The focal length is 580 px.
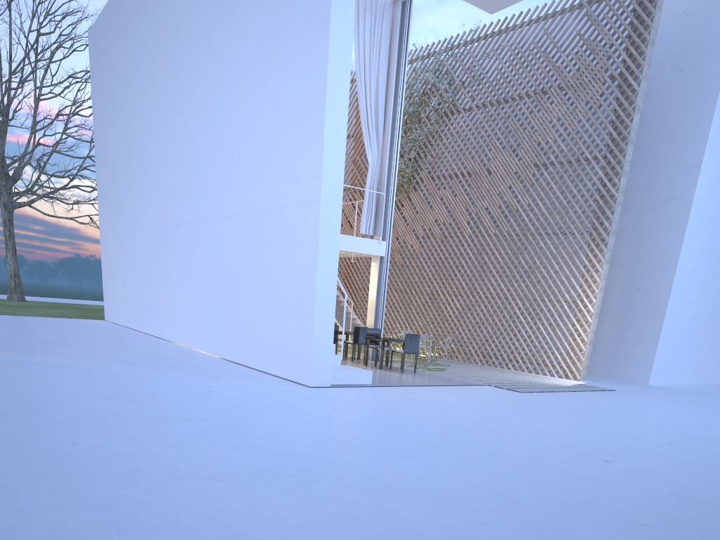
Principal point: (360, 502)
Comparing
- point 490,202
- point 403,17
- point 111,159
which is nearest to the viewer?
point 403,17

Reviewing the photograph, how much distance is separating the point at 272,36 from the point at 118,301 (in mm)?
6027

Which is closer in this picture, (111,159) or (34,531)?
(34,531)

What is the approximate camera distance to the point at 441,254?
840 centimetres

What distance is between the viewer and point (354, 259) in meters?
9.93

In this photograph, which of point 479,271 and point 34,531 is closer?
point 34,531

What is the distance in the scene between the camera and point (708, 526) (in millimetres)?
2210

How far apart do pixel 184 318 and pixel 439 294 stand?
148 inches

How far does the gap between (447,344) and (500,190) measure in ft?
6.82

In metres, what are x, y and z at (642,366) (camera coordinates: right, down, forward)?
(3.64, -1.75, 7.46)

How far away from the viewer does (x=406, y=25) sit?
20.3 ft

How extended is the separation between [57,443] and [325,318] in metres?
2.62

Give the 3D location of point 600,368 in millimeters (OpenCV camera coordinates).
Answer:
(3301, -1840, 7953)

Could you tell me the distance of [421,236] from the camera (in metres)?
8.63

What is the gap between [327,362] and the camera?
4776 millimetres

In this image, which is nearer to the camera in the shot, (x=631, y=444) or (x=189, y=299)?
(x=631, y=444)

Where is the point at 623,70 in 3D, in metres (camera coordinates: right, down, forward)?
(2.82, -4.62, 6.19)

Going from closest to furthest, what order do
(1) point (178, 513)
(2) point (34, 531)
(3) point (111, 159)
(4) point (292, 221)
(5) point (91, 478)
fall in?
1. (2) point (34, 531)
2. (1) point (178, 513)
3. (5) point (91, 478)
4. (4) point (292, 221)
5. (3) point (111, 159)

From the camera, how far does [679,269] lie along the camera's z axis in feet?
23.0

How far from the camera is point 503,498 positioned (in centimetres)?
233

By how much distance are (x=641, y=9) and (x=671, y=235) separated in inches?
90.1

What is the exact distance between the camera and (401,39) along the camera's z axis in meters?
6.24

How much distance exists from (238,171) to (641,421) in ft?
13.8
